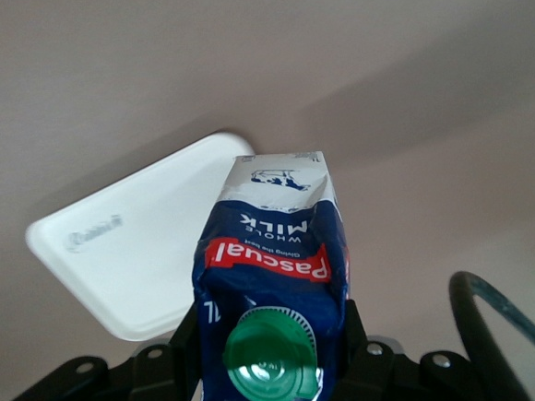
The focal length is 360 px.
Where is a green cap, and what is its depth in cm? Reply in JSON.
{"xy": [269, 356], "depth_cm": 11.5}
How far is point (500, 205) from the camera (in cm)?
44.3
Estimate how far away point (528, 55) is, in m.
0.367
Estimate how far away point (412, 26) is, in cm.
35.3
